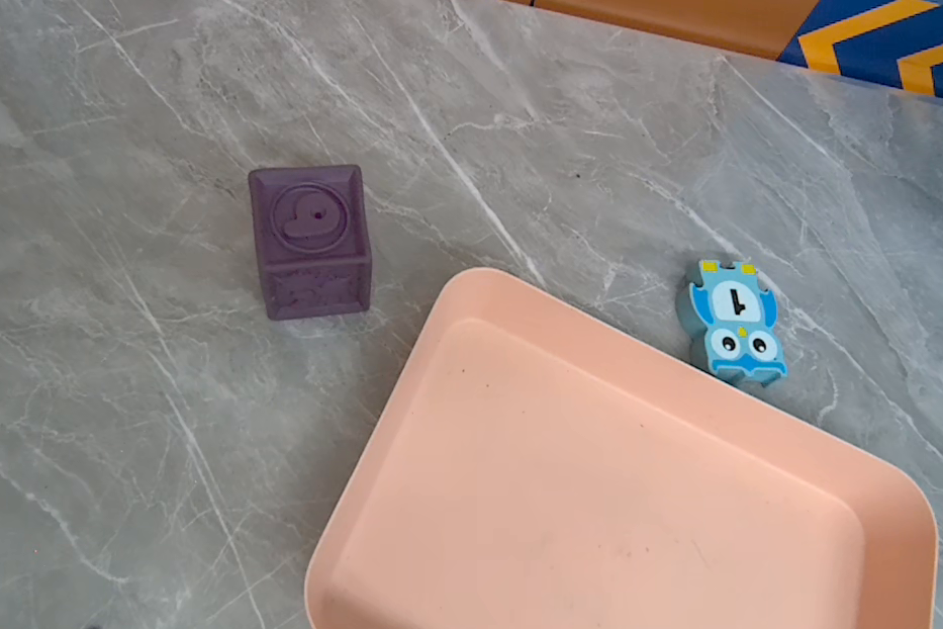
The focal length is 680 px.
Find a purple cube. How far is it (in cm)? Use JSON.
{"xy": [311, 227], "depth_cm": 33.2}
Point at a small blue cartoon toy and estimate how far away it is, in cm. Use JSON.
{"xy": [730, 310], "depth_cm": 39.0}
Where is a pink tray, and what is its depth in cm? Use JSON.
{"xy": [594, 546], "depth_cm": 34.2}
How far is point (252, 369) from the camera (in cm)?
35.2
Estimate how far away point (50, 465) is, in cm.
31.8
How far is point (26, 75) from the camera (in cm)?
40.3
